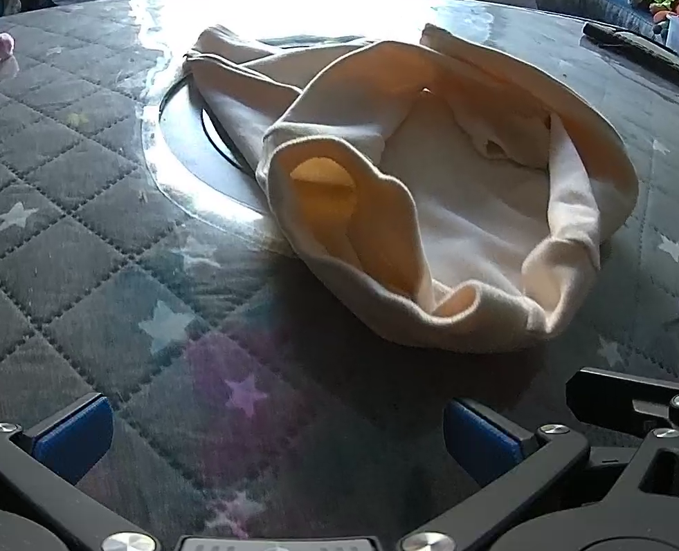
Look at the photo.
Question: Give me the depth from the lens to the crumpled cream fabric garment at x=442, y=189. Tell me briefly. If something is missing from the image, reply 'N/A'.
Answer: It's about 27.9 cm away.

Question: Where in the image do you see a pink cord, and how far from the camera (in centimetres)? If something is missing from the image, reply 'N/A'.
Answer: N/A

